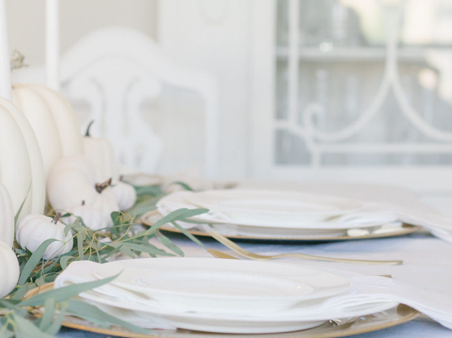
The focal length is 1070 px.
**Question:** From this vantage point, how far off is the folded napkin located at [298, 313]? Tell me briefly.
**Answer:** 85 cm, roughly.

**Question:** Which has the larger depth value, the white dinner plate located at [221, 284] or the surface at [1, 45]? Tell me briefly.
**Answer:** It would be the surface at [1, 45].

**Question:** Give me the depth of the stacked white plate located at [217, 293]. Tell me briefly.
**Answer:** Around 92 cm.

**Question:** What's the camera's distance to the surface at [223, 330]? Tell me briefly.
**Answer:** It's about 85 cm away.

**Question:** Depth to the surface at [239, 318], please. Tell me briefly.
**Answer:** That's 84 cm.

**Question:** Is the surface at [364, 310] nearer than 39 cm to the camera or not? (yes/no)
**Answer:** no

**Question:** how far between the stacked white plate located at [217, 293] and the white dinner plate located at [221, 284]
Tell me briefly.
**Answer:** 5 cm or so.

